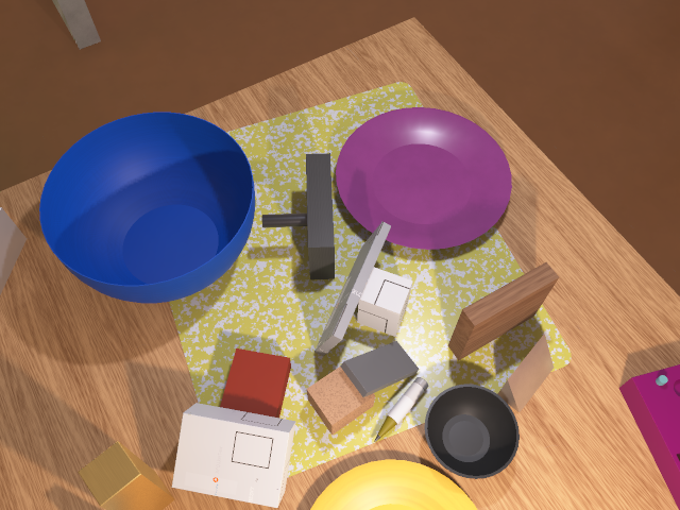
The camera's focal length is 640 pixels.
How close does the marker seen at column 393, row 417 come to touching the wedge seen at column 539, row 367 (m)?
0.081
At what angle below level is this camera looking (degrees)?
60
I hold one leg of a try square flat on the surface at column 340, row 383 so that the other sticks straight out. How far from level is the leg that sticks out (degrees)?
90
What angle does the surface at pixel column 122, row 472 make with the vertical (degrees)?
90
